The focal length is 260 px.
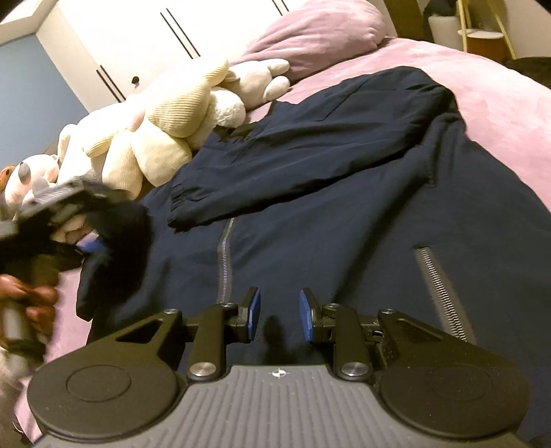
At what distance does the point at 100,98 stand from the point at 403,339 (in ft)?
9.077

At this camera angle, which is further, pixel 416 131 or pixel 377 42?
pixel 377 42

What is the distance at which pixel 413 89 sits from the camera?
0.754 feet

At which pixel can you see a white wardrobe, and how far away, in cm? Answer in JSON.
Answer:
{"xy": [137, 44], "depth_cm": 148.2}

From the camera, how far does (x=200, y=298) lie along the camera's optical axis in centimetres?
22.7

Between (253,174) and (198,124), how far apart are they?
0.318 m

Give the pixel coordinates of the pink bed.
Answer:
[499, 103]

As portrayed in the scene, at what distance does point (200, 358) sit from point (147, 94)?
74.2cm

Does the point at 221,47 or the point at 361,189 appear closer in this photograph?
the point at 361,189

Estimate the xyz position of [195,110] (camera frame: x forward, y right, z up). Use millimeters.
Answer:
(497, -184, 270)

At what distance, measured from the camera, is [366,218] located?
173 mm

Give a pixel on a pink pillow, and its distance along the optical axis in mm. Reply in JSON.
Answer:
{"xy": [320, 38], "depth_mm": 578}

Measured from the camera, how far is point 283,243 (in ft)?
0.710

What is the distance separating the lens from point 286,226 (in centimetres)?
22.8

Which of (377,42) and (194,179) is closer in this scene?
(194,179)

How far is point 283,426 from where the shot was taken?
0.039m

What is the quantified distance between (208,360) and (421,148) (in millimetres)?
220

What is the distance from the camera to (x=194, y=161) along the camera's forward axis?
0.459 meters

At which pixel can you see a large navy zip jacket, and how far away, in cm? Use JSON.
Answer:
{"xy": [327, 206], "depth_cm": 21.5}

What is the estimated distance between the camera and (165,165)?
54.7cm

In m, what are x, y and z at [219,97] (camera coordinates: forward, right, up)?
(0.536, -0.141, 0.323)
